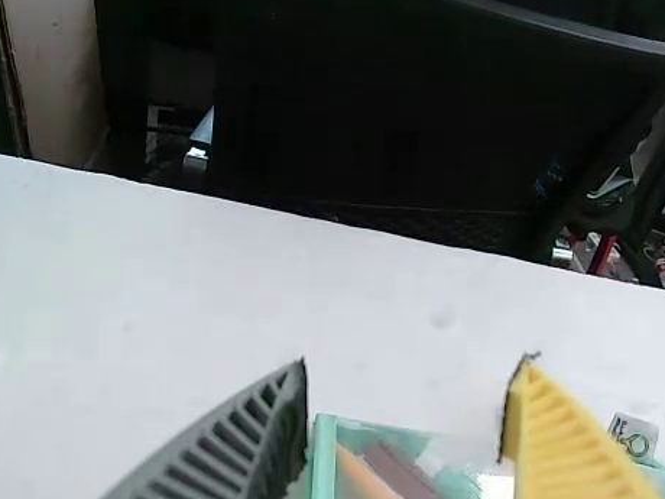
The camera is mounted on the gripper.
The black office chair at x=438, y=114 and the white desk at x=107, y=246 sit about 41.2 cm from each other.
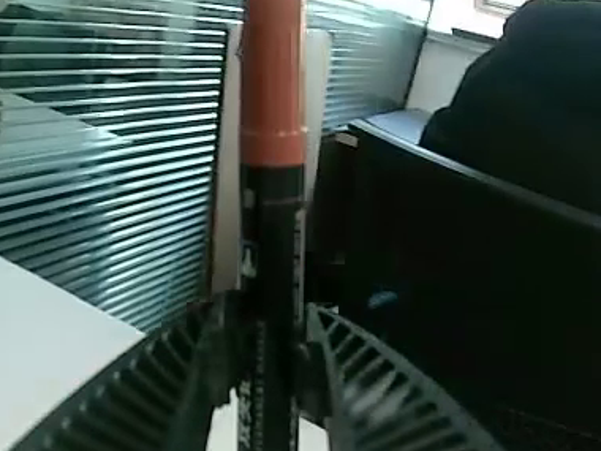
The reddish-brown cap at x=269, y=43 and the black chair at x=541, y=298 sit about 65.9 cm from each other.
